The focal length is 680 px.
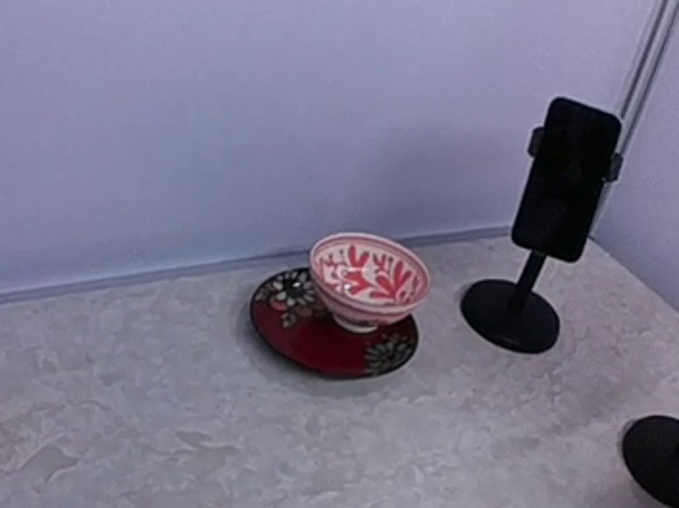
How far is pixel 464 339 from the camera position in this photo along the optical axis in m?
0.680

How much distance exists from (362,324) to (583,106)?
282 millimetres

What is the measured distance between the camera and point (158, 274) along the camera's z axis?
2.231ft

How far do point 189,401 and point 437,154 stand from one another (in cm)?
43.3

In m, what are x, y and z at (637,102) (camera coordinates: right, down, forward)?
(0.437, -0.227, 0.921)

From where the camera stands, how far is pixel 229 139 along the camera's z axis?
0.650 m

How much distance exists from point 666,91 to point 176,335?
754 mm

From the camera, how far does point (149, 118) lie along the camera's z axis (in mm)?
594

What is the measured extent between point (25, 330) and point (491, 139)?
58.3 cm

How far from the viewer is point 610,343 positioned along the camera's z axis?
0.733 m

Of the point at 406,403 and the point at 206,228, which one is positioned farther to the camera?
the point at 206,228

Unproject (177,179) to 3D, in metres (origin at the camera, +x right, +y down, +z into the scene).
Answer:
(-0.156, -0.072, 0.644)

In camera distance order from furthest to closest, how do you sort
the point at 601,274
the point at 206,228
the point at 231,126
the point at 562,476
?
the point at 601,274 → the point at 206,228 → the point at 231,126 → the point at 562,476

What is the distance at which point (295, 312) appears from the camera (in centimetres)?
64.8

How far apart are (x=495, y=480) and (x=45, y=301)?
42.9cm

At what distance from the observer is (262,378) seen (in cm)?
57.2

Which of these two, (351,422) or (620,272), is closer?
(351,422)

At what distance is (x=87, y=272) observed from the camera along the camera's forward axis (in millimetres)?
647

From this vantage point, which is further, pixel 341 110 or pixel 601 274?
pixel 601 274

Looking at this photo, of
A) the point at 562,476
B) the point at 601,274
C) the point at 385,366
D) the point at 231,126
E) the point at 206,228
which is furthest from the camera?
the point at 601,274

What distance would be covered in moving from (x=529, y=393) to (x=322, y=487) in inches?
9.78

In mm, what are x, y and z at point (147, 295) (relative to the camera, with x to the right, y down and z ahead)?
(-184, 38, 632)

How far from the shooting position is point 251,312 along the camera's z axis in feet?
2.010
